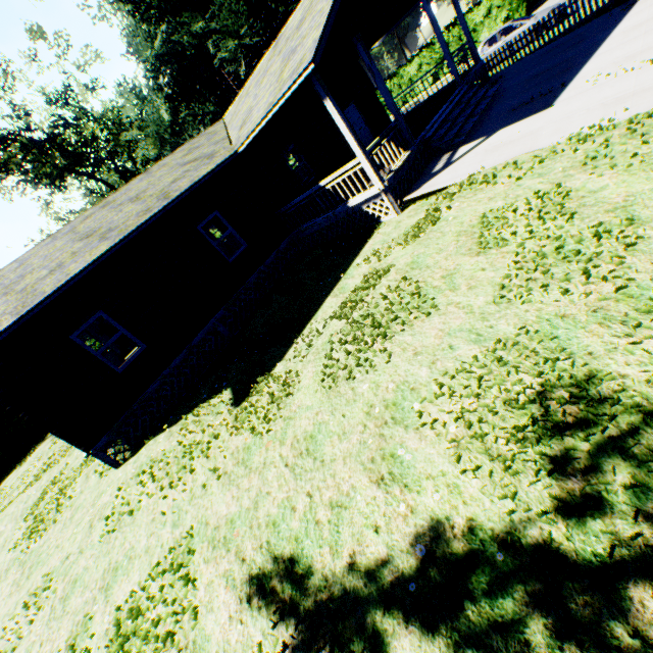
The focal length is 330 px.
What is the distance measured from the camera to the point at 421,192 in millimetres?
9500

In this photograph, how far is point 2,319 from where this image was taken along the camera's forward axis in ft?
25.0

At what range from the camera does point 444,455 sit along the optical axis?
11.5 ft

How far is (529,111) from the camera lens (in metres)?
9.25

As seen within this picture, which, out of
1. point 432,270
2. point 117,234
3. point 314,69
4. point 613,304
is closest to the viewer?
point 613,304

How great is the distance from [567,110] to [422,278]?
20.5 feet

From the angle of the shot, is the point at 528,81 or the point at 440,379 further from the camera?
the point at 528,81

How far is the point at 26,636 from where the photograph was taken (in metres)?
5.91

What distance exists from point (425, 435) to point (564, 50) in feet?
49.0

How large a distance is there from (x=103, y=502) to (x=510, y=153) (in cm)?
1322

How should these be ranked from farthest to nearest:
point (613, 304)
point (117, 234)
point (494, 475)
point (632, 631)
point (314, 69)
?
point (117, 234), point (314, 69), point (613, 304), point (494, 475), point (632, 631)

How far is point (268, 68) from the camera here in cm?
1184

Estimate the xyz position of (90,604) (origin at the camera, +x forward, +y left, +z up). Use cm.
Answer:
(540, 391, -460)

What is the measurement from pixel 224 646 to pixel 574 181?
25.9 ft

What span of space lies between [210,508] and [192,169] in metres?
10.7

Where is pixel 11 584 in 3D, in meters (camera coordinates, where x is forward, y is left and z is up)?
(8.48, 8.17, -6.69)

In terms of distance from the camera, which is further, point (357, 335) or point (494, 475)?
point (357, 335)

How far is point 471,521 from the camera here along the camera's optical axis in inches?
116

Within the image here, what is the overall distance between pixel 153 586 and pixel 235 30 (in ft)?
197

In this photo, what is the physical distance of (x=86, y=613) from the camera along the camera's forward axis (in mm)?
5203

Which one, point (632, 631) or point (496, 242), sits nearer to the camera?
point (632, 631)

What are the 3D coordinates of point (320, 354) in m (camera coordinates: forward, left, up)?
(6.54, 0.11, -0.56)

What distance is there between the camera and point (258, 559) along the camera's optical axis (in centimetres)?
395
